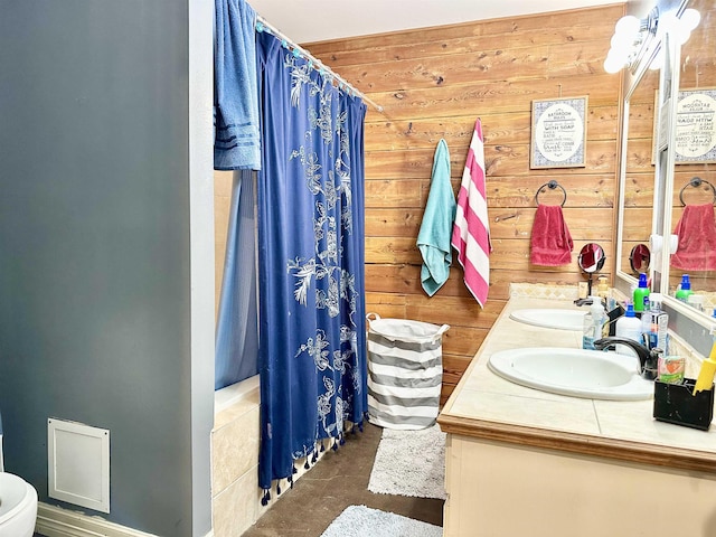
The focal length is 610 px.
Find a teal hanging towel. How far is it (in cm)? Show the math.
Position in the image: (437, 224)
Edge pixels: (431, 295), (443, 140)
Span in the image = √((443 − 431)² + (295 − 140)²) = 155 px
Actual span ≈ 89.7 cm
Depth = focal length × actual span ÷ span in the image = 610 × 89.7 ÷ 155 = 353.0 cm
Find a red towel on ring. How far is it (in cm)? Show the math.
Position in the image: (550, 237)
Edge pixels: (548, 205), (552, 265)
Span in the image = √((552 − 548)² + (265 − 205)²) = 60 px
Actual span ≈ 32.9 cm
Depth = focal length × actual span ÷ span in the image = 610 × 32.9 ÷ 60 = 334.5 cm
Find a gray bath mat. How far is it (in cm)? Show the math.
Position in the image: (411, 463)
Edge pixels: (368, 482), (444, 449)
Span in the image = √((444 − 368)² + (482 − 449)²) = 83 px
Actual span ≈ 40.5 cm
Depth = focal length × actual span ÷ span in the image = 610 × 40.5 ÷ 83 = 297.7 cm
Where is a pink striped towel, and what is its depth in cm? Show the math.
Position in the image: (474, 222)
Edge pixels: (477, 121), (483, 307)
Span in the image = √((483 − 477)² + (307 − 121)²) = 186 px
Actual span ≈ 104.1 cm
Depth = focal length × actual span ÷ span in the image = 610 × 104.1 ÷ 186 = 341.4 cm
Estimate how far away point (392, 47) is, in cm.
362.0
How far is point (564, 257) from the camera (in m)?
3.270
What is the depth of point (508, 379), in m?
1.852
